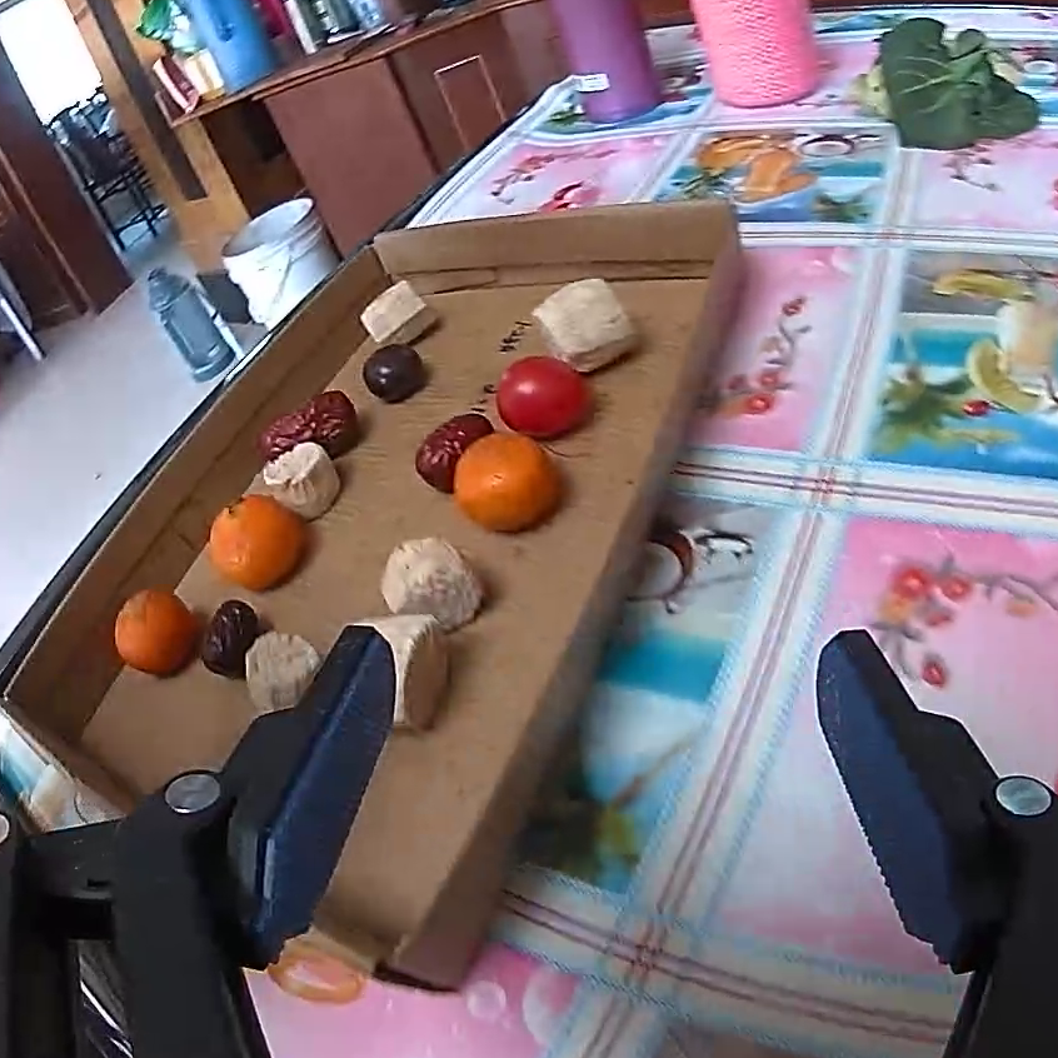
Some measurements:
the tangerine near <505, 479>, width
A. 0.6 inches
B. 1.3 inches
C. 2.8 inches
B
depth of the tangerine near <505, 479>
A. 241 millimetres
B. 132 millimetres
A
